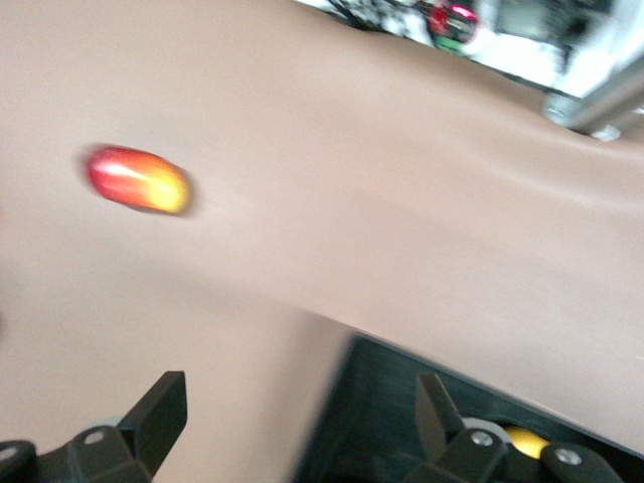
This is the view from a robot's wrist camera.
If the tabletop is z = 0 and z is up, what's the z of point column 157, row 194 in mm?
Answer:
39 millimeters.
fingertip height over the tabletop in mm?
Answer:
288 millimeters.
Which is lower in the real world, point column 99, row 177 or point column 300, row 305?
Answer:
Point column 300, row 305.
